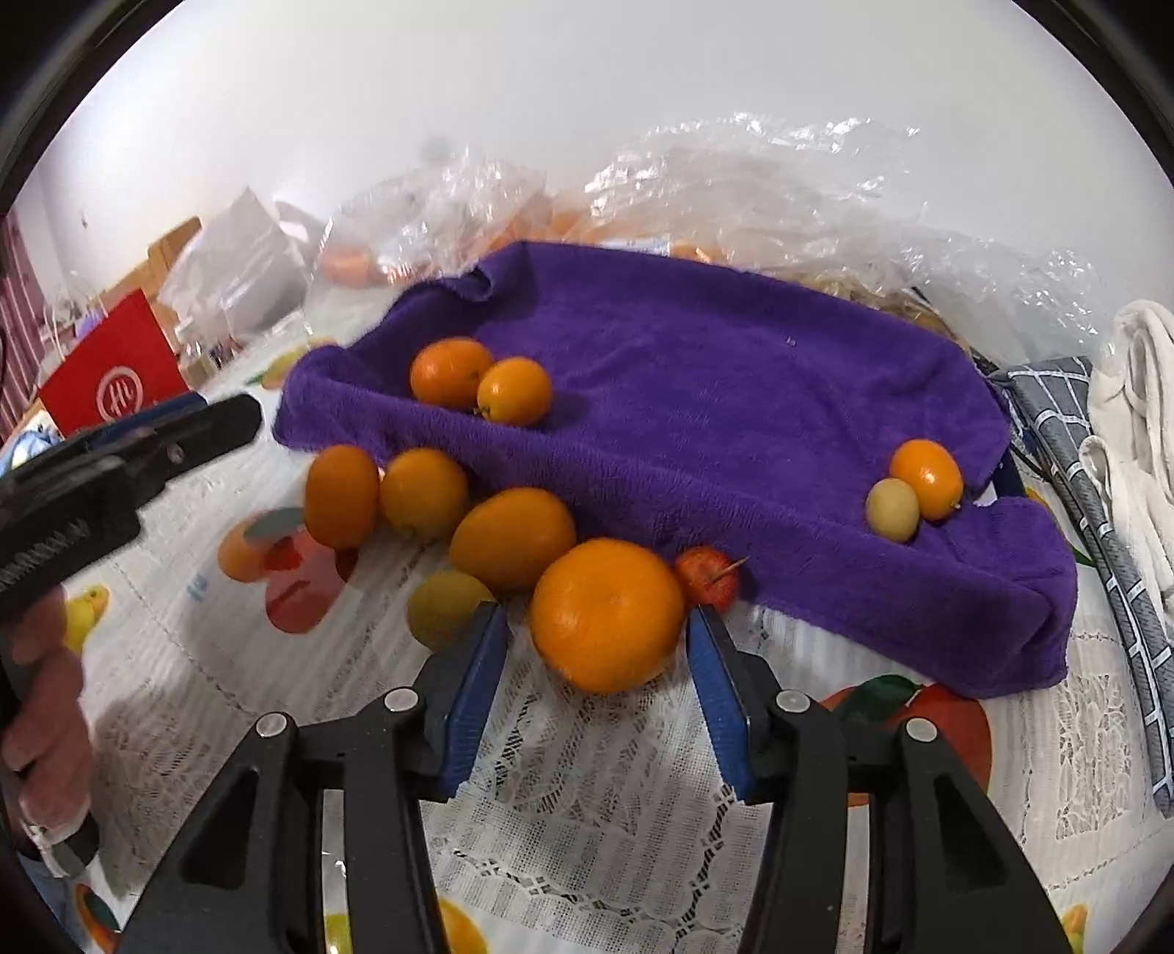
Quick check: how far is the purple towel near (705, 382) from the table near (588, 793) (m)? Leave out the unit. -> 0.190
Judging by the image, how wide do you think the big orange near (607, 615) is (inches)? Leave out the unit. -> 1.6
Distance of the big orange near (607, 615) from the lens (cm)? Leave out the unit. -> 10.8
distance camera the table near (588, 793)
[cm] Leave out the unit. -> 10.4
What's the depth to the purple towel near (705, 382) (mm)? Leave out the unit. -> 221
